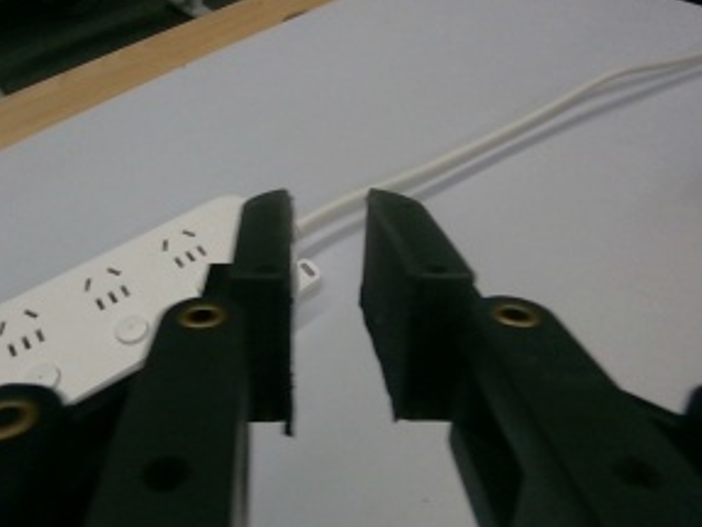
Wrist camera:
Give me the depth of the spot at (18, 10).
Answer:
Around 190.2 centimeters.
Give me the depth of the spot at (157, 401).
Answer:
Around 6.0 centimeters.
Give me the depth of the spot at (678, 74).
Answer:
Around 44.0 centimeters.
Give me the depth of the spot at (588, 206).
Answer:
Around 34.2 centimeters.
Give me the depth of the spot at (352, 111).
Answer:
Around 39.8 centimeters.
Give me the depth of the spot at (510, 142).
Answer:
Around 37.9 centimeters.
